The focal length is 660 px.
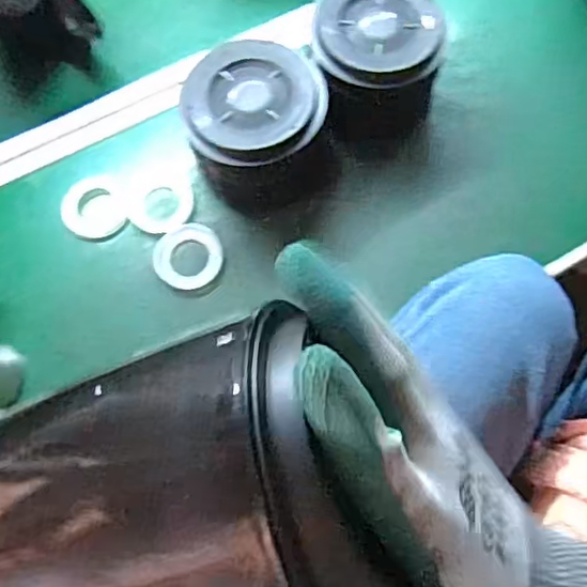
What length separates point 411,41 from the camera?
0.542m

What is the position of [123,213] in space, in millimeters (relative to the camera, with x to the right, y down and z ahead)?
(-158, -77, 626)

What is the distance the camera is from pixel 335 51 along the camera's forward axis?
0.546m

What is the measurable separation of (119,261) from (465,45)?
41.3 cm

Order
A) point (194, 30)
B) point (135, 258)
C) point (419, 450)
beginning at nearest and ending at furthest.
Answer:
1. point (419, 450)
2. point (135, 258)
3. point (194, 30)

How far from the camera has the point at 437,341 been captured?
1.432 ft

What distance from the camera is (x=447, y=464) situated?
0.827 feet

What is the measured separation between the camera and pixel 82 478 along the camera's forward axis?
0.982 ft

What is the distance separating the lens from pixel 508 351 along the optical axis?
0.423 meters

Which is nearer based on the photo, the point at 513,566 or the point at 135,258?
the point at 513,566

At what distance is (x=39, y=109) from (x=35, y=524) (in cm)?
49.7

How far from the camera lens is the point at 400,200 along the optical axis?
0.628 metres

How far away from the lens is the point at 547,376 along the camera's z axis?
1.426ft

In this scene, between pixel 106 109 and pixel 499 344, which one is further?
pixel 106 109

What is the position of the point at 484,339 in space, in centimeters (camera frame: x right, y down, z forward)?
(12.5, 2.9, 42.6)

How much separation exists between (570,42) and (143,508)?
0.627 meters

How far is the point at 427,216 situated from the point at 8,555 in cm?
44.7

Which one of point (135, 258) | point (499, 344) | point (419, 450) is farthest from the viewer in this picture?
point (135, 258)

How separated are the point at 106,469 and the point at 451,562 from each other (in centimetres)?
15.2

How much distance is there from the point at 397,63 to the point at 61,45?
1.105 ft

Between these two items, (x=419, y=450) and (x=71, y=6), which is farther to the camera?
(x=71, y=6)

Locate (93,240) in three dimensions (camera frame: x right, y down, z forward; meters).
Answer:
(-0.182, -0.052, 0.619)

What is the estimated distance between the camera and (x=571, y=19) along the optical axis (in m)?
0.658
